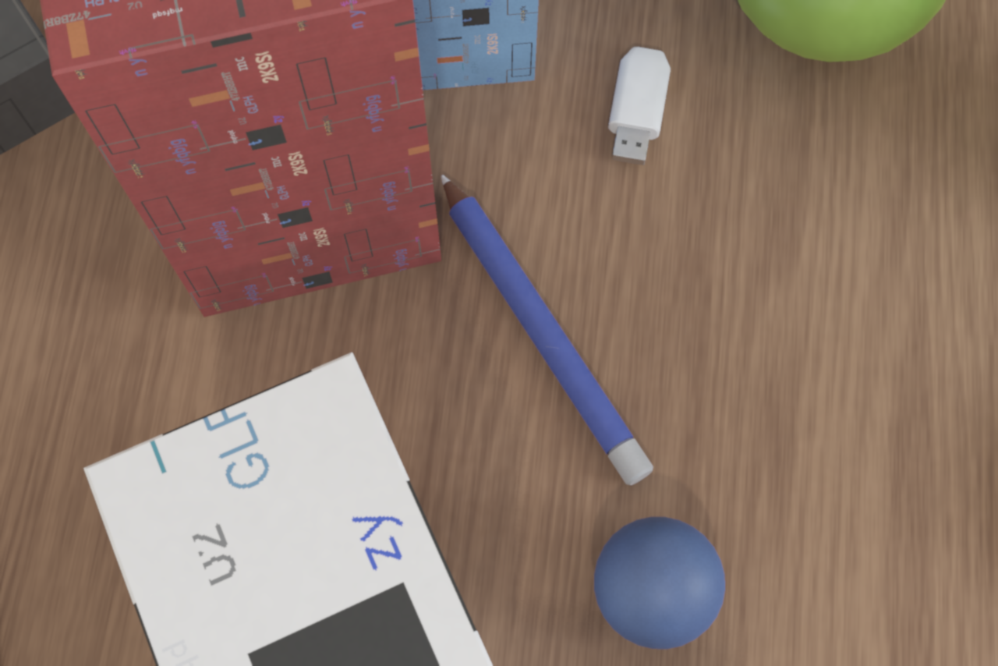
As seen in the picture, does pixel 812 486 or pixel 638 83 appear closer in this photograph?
pixel 812 486

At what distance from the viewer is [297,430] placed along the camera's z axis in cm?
29.0

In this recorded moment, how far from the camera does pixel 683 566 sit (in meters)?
0.391

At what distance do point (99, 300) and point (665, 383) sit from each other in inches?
7.93

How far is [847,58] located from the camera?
46.4cm

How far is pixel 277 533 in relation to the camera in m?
0.282

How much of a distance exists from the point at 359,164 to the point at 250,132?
0.137ft

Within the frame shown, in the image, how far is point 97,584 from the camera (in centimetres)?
42.9

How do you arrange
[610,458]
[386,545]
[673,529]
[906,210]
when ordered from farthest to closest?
[906,210], [610,458], [673,529], [386,545]

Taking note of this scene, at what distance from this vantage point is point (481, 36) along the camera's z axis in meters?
0.458

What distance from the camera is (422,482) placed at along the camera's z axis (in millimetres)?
440

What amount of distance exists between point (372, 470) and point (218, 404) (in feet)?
0.579

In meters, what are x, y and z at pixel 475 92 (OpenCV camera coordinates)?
(-0.009, -0.090, 0.489)

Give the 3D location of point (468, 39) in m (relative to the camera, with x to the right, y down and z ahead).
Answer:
(-0.011, -0.103, 0.459)

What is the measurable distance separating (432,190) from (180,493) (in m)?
0.156

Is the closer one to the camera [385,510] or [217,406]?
[385,510]

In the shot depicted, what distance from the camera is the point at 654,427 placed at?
0.447 m
